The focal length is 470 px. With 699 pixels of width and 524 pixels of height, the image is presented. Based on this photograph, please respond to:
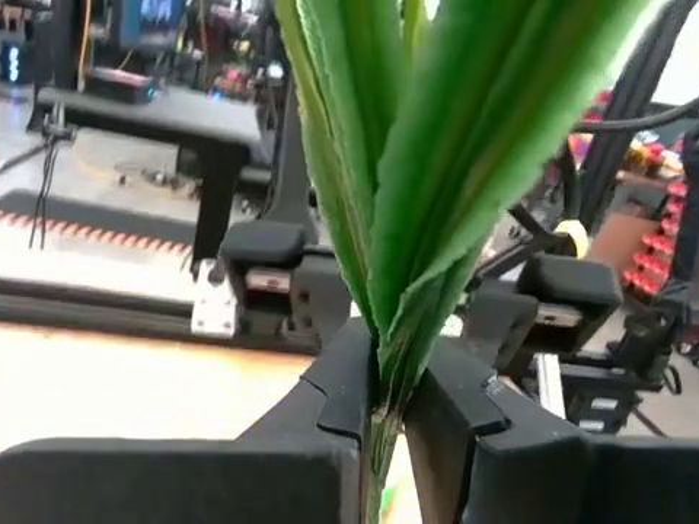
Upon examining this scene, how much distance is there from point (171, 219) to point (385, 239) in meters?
3.240

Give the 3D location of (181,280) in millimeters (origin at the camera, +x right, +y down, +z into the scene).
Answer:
(-249, 27, 690)

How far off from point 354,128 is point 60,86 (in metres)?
1.232

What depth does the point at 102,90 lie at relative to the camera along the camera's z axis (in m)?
1.086

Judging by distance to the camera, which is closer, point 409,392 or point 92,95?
point 409,392

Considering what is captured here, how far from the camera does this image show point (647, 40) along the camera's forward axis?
529mm

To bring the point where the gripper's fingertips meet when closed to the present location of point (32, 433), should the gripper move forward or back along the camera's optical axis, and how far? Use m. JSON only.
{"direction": "forward", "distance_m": 0.277}

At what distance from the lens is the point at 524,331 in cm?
22.0

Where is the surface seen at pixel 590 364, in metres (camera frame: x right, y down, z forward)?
(0.393, 0.168, 0.773)

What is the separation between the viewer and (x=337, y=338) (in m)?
0.092

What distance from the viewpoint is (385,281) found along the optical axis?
0.245ft

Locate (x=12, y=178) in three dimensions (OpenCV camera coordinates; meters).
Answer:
(-2.244, -0.558, 3.064)

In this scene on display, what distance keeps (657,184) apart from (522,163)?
14.207 feet

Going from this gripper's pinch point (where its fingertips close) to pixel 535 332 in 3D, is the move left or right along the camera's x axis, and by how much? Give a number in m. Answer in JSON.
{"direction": "right", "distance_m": 0.089}

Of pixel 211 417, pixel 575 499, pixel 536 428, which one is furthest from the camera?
pixel 211 417

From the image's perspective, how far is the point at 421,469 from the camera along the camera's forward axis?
8.2 centimetres

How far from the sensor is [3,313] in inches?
20.13

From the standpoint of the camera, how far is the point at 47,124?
1079 mm

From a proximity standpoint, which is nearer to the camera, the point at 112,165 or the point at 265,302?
the point at 265,302

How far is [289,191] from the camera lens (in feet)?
1.718

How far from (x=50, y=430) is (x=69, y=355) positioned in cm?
11.0

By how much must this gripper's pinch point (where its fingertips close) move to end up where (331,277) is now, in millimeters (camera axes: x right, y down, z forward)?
(-16, -13, 110)

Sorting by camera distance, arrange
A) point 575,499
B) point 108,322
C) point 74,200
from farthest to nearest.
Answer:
point 74,200
point 108,322
point 575,499

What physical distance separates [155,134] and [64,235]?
1.745 meters

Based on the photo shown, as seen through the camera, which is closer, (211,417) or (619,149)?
(211,417)

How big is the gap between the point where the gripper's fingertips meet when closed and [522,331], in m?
0.133

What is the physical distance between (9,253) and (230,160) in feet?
1.887
